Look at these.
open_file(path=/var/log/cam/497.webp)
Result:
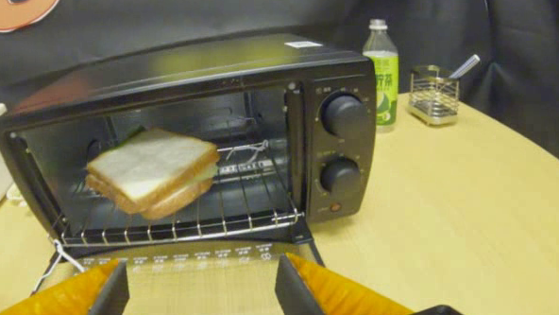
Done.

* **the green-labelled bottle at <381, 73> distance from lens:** 0.46 metres
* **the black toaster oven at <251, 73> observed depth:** 0.21 metres
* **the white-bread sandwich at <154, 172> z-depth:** 0.24 metres
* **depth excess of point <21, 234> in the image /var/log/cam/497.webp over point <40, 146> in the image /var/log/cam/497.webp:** 0.07 metres
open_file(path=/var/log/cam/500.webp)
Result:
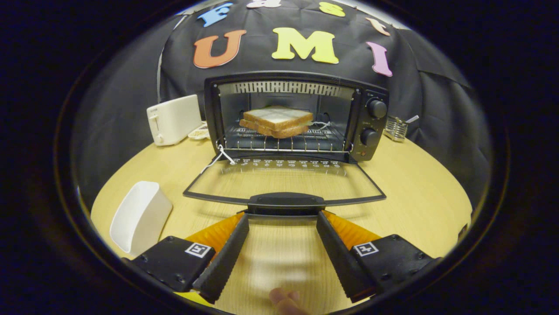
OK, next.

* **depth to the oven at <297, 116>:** 0.23 metres
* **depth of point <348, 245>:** 0.07 metres
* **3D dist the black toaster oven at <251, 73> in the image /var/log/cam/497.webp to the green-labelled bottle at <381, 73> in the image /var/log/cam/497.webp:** 0.33 metres
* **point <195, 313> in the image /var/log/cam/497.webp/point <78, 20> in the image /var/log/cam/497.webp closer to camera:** Point <195, 313> in the image /var/log/cam/497.webp
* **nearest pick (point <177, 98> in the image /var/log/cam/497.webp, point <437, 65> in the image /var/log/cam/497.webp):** Point <177, 98> in the image /var/log/cam/497.webp
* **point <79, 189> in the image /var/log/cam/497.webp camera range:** 0.28 metres
